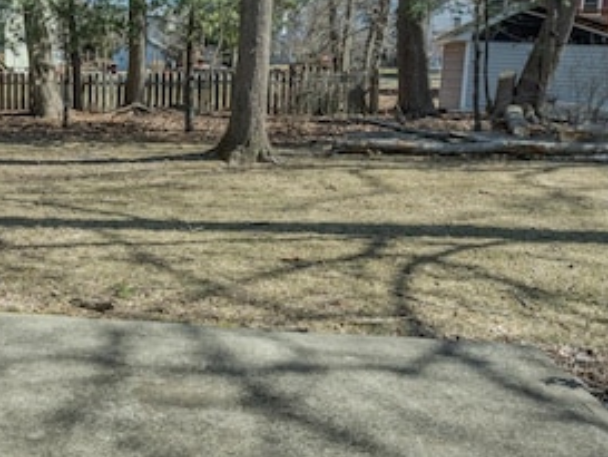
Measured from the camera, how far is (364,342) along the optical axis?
3.80m

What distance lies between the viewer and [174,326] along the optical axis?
3740 mm

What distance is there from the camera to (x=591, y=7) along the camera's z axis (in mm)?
40196

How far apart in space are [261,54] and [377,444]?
24.0ft

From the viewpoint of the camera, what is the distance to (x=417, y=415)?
304 centimetres

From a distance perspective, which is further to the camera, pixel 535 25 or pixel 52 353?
pixel 535 25

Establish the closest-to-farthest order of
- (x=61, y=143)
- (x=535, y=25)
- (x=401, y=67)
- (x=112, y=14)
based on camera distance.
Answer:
(x=61, y=143) → (x=112, y=14) → (x=401, y=67) → (x=535, y=25)

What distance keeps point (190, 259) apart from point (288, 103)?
523 inches

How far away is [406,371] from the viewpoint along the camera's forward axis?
3479 millimetres

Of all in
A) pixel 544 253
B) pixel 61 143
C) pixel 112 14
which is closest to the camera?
pixel 544 253

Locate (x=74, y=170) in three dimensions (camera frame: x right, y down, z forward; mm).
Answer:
(-2929, -730, 9064)

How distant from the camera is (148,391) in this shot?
297 cm

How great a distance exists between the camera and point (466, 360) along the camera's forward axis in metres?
3.70

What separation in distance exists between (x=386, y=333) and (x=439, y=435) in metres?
1.17

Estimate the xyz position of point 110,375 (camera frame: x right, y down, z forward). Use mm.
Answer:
(-820, 623, 3072)

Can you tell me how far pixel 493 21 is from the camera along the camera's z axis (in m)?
18.1

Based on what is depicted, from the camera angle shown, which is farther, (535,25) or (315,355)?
(535,25)

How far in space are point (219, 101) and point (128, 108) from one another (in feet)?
8.25

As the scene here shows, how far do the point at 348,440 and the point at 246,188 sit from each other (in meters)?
5.53

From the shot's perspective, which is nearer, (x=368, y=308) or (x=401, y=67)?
(x=368, y=308)

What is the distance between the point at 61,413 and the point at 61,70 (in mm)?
15876

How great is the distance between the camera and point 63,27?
1522 centimetres

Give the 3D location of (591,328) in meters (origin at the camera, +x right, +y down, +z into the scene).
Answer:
(1.48, 0.52, 4.40)
